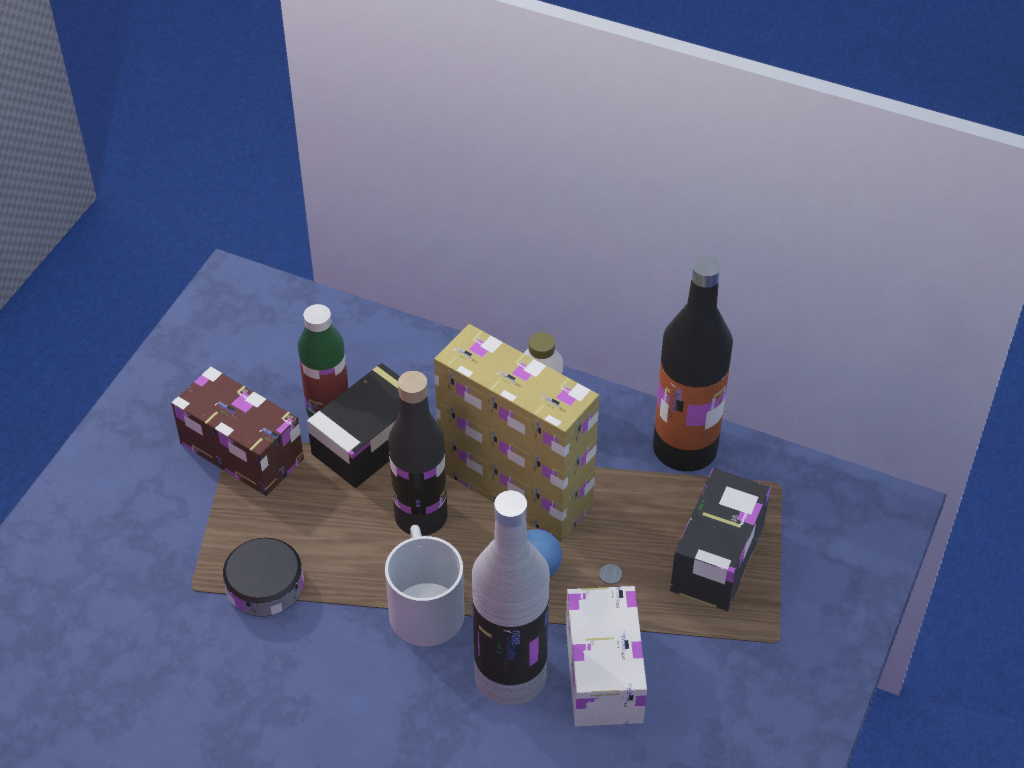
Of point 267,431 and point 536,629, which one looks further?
point 267,431

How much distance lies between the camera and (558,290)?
2460 mm

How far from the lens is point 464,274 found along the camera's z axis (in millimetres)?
2520

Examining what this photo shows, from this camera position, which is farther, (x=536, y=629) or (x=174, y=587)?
(x=174, y=587)

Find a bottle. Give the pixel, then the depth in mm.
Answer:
[510,609], 1744 mm

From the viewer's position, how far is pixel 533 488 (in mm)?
1975

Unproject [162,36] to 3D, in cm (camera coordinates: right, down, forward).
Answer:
(-74.6, -74.2, 385.0)

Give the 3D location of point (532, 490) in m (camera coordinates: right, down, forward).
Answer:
(0.022, 0.117, 1.979)

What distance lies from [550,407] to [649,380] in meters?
0.649

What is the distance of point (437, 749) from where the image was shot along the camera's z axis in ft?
6.062

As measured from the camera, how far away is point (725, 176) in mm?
2181

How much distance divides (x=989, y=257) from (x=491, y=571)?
756 mm

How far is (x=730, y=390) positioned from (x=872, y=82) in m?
1.513

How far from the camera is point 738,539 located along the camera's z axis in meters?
1.924

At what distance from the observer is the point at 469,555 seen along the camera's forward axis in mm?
2002

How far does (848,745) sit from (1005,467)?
1.363 meters

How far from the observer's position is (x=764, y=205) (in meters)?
2.188

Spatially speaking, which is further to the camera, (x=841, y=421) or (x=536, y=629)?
(x=841, y=421)
